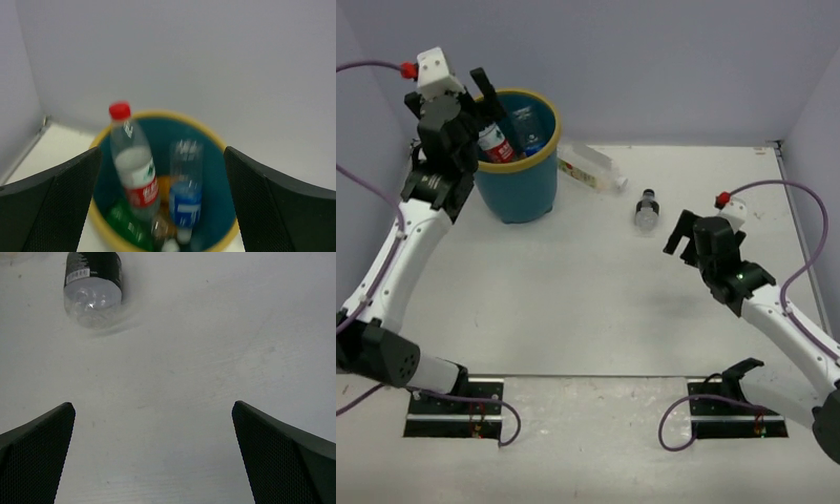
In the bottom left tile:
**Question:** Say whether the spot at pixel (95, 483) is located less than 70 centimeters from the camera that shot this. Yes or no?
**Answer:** yes

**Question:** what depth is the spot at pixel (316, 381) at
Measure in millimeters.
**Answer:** 266 millimeters

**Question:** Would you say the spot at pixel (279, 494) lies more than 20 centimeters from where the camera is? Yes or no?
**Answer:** no

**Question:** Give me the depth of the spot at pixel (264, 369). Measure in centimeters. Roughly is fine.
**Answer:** 28 centimeters

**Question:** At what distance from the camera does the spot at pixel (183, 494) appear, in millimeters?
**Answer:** 285 millimeters

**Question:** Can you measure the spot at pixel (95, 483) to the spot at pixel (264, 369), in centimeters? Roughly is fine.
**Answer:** 22 centimeters

